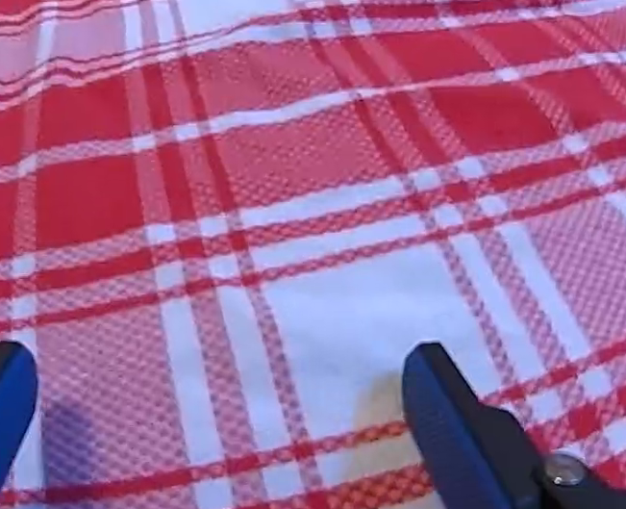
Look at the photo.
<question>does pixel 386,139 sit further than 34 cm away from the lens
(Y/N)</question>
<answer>N</answer>
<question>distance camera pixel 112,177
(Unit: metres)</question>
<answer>0.165</answer>
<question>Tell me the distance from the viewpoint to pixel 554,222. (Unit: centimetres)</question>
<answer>15.2</answer>
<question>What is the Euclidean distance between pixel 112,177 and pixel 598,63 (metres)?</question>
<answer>0.180</answer>
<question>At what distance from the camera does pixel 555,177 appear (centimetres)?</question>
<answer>16.1</answer>
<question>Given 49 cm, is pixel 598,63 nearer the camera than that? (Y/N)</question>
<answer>Y</answer>
